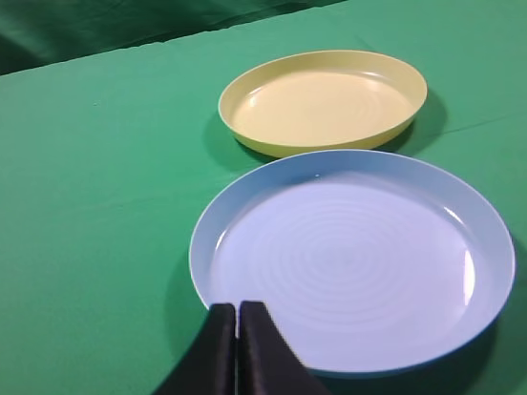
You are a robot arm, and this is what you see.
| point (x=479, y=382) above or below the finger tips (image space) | below |
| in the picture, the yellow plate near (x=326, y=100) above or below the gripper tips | above |
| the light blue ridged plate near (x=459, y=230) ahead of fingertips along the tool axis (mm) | 188 |
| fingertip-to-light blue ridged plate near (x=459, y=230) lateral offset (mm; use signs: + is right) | 148 |
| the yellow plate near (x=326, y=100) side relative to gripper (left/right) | right |
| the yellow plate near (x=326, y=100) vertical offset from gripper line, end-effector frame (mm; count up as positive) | 7 |
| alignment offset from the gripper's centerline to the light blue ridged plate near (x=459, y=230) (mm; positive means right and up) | (148, -50) |
